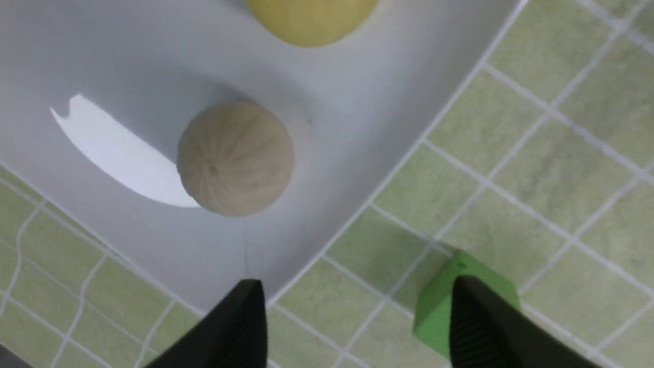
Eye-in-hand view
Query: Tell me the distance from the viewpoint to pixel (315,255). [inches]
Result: 8.6 inches or so.
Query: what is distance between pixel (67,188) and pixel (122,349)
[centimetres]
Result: Somewhere around 10.8 centimetres.
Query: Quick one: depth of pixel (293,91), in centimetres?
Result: Its depth is about 21.5 centimetres.
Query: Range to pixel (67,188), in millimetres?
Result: Approximately 252 millimetres.
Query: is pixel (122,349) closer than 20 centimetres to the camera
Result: No.
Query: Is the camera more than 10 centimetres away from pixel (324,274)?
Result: Yes.
